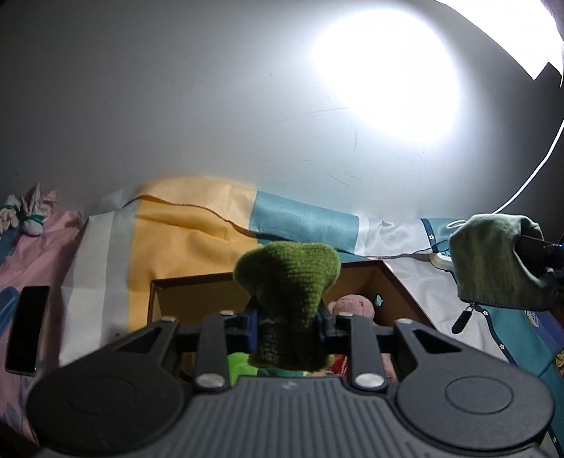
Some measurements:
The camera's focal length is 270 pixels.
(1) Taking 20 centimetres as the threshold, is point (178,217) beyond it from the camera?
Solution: Yes.
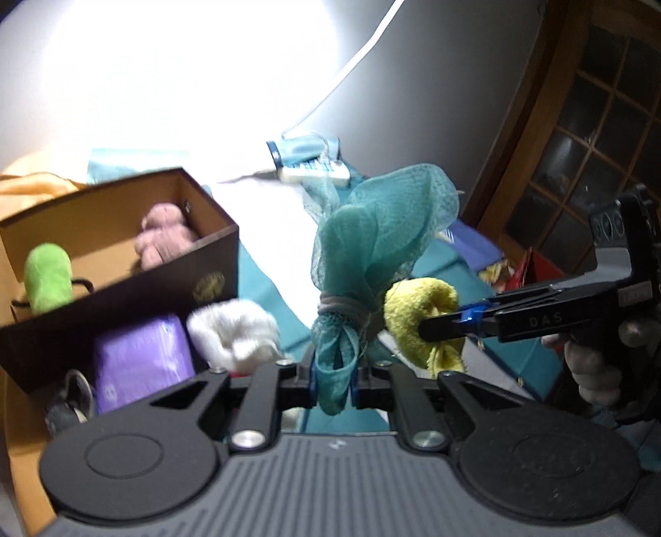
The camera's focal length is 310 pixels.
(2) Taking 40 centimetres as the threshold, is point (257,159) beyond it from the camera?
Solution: Yes.
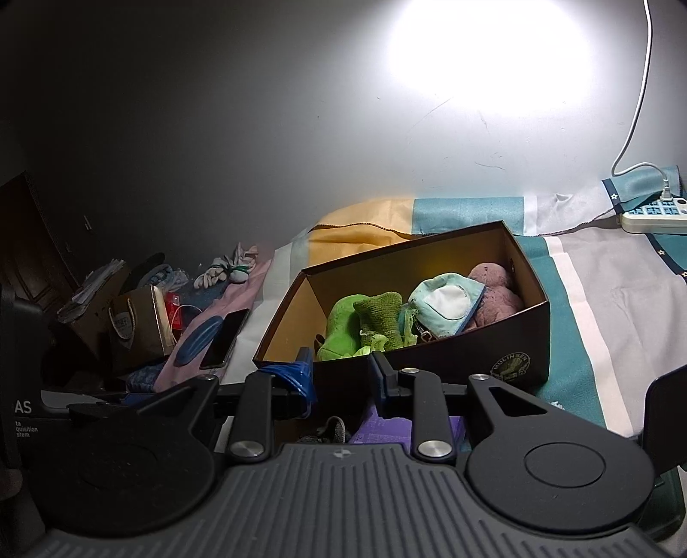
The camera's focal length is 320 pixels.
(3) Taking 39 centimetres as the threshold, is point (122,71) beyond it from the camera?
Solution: Yes.
